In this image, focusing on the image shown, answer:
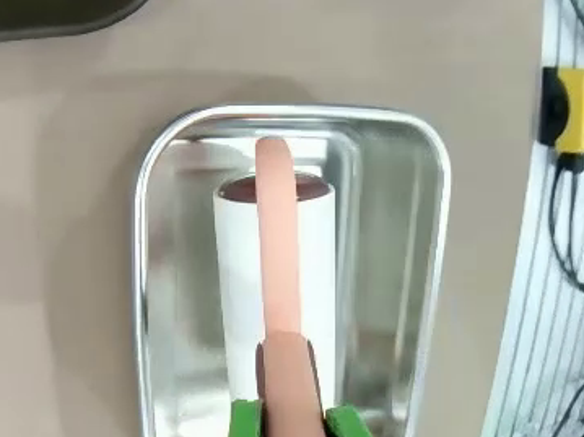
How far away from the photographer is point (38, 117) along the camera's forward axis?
0.688 feet

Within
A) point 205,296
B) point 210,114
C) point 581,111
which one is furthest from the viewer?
point 581,111

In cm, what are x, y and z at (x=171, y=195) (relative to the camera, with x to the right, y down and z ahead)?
(-5.0, -1.0, 24.2)

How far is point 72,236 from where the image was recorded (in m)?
0.226

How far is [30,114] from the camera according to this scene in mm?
207

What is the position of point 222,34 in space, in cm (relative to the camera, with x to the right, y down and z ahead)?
(-2.9, -7.6, 23.5)

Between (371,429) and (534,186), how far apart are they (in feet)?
1.237

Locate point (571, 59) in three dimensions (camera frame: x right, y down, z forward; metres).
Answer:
(0.288, -0.171, 0.555)

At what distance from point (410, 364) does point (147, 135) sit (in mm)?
151

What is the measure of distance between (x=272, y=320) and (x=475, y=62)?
7.95 inches

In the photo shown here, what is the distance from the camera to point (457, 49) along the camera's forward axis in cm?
29.3

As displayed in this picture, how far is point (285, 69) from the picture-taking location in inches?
9.91

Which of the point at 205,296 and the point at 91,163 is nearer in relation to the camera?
the point at 91,163

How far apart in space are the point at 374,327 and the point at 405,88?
11.8cm

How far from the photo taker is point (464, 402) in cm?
36.2

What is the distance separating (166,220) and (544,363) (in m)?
0.553

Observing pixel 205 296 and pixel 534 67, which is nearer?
pixel 205 296

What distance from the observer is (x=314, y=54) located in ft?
0.843

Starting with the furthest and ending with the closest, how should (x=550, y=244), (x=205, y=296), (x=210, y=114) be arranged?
(x=550, y=244), (x=205, y=296), (x=210, y=114)

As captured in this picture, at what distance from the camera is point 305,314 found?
0.632 feet

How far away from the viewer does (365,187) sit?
27.1 cm

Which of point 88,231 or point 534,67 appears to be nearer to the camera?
point 88,231

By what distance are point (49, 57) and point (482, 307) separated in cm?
27.6
